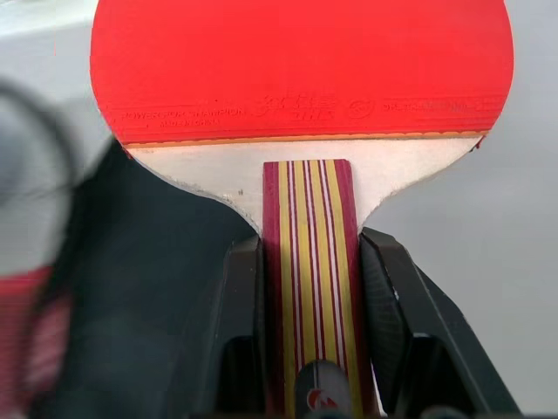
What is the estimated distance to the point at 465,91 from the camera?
10.4 cm

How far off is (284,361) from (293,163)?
0.171 ft

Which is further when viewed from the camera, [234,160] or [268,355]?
[234,160]

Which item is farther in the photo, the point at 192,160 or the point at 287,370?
the point at 192,160

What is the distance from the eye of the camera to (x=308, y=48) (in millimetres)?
108

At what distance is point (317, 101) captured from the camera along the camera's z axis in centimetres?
10.6

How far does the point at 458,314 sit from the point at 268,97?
0.077 metres

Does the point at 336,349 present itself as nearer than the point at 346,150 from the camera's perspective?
Yes

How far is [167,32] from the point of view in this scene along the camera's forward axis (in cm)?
10.8

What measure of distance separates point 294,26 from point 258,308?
89 mm

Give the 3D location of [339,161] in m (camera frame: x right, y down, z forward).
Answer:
(0.019, -0.014, 0.098)

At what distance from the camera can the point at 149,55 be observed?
10.7 centimetres

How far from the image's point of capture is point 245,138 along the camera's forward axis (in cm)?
10.5

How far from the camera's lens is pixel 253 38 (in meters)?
0.108

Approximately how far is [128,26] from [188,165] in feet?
0.161

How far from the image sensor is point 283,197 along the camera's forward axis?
0.093 m

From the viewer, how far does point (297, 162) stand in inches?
3.88

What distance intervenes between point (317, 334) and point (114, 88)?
0.094 meters

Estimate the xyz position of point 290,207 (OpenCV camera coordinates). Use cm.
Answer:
(0.4, -0.1, 9.1)

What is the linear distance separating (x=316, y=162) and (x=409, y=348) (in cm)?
5.5

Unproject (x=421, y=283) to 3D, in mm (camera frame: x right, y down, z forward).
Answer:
(29, 14, 67)
